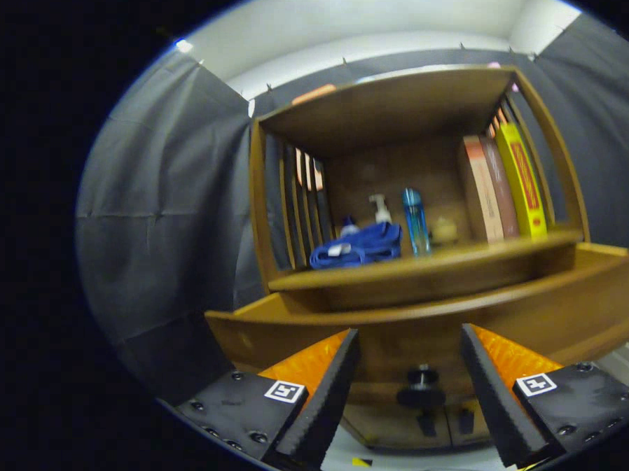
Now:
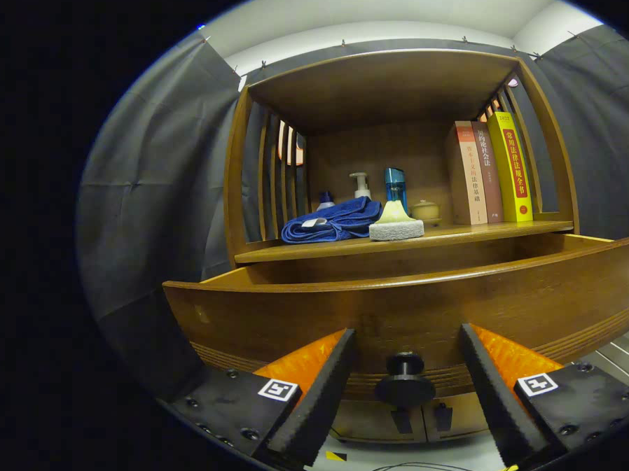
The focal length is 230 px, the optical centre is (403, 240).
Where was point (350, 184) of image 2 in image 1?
[370, 207]
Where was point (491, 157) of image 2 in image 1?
[501, 172]
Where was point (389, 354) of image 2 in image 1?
[410, 368]
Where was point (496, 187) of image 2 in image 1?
[509, 202]
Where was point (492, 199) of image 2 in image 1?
[506, 214]
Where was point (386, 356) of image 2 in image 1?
[407, 369]
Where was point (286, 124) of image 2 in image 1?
[302, 151]
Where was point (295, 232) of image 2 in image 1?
[322, 259]
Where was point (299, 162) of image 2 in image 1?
[319, 186]
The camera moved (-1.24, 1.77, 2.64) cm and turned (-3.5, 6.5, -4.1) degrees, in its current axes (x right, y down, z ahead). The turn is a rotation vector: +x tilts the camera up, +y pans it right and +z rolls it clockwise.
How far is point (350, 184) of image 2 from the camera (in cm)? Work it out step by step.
Same point in image 1: (370, 207)
Lens distortion: too large to triangulate
Depth ~ 68.4 cm
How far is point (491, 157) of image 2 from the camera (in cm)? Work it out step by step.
Same point in image 1: (501, 172)
Lens distortion: too large to triangulate
Depth ~ 48.1 cm
